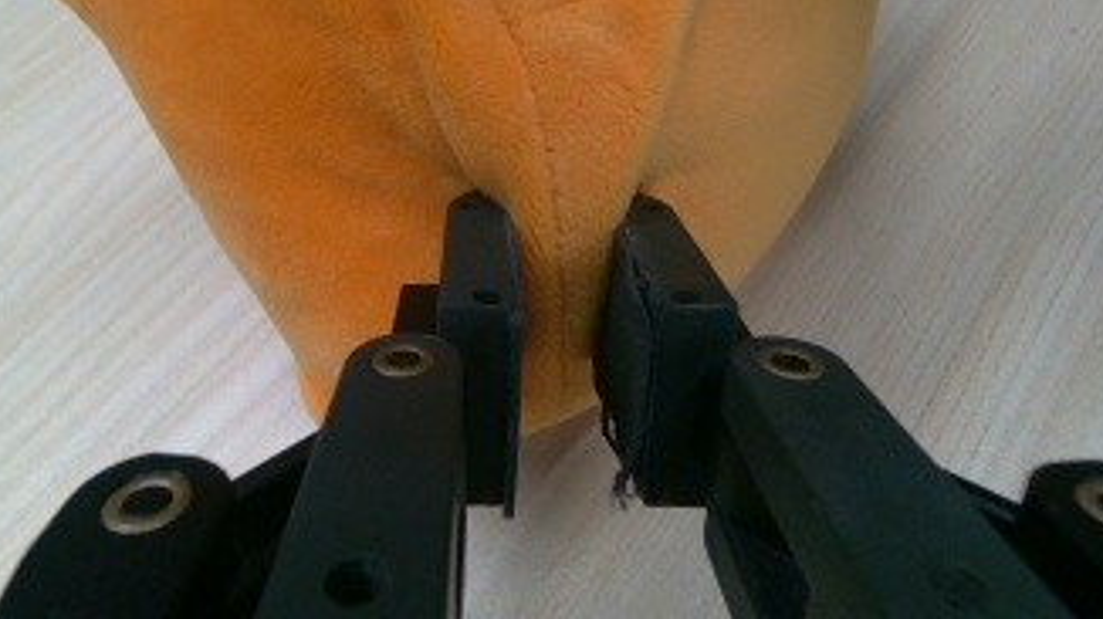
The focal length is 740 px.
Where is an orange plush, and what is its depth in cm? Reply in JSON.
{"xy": [424, 1], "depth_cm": 8.7}
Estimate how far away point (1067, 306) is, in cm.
14.1
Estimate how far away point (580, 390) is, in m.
0.099
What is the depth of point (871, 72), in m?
0.184
